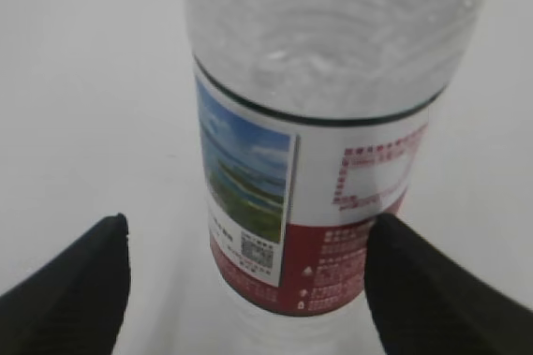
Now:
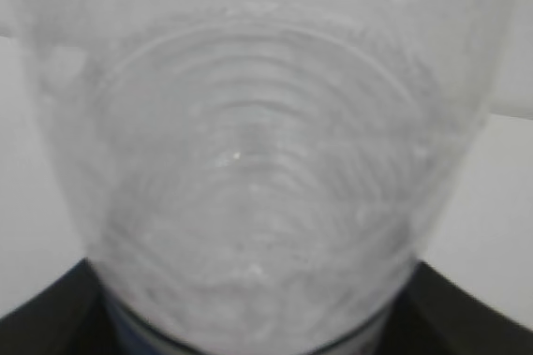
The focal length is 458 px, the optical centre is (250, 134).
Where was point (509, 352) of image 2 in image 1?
on the gripper
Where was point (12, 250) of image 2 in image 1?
out of view
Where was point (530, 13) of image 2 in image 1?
out of view
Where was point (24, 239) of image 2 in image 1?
out of view
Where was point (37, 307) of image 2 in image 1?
on the gripper
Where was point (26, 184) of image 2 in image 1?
out of view
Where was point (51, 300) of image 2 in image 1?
on the gripper
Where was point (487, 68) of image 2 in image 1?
out of view
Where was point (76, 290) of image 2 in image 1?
on the gripper
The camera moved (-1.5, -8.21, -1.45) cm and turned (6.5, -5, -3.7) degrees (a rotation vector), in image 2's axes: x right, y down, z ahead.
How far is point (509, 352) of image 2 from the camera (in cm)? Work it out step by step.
Same point in image 1: it moves with the camera, so can't triangulate
Depth by eye ≈ 6.6 cm
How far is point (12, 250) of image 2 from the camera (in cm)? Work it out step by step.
Same point in image 1: out of view, so can't triangulate
Depth by eye ≈ 31.7 cm
